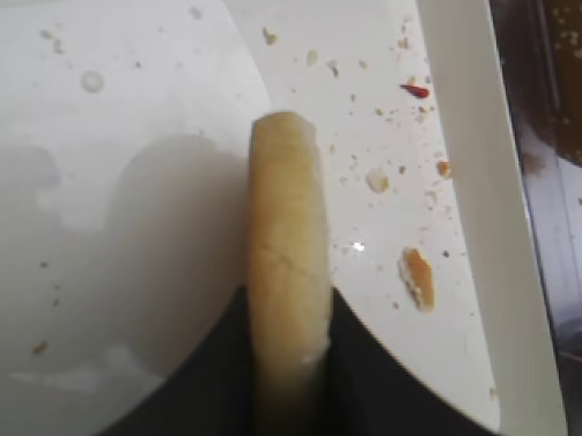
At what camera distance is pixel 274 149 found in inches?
3.92

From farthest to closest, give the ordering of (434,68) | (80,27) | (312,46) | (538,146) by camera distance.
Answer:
1. (538,146)
2. (434,68)
3. (312,46)
4. (80,27)

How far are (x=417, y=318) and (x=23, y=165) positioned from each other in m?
0.139

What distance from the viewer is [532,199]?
0.766 feet

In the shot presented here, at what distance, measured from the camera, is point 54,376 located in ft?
0.501

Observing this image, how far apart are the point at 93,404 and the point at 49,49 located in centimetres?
9.6

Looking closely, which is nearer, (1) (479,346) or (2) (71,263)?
(2) (71,263)

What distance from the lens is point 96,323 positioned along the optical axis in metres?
0.157

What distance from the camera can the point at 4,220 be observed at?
0.145m

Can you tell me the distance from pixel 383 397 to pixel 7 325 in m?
0.110

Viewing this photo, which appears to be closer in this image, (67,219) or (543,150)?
(67,219)

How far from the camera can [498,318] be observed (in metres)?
0.216

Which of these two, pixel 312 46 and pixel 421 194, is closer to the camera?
pixel 312 46

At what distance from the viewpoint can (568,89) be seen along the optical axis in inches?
7.29

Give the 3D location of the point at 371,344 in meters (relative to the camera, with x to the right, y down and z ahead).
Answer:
(0.013, 0.020, 0.092)

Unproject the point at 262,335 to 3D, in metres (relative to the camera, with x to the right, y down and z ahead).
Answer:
(-0.005, 0.019, 0.090)

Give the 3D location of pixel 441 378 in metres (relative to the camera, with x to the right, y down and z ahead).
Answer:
(0.056, 0.059, 0.214)

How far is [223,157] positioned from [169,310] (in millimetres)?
48

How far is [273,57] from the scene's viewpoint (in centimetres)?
17.6

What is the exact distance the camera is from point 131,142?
15.8cm

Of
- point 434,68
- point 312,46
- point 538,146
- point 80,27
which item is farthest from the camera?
point 538,146

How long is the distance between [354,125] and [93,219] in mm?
89

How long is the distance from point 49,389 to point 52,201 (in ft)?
0.163
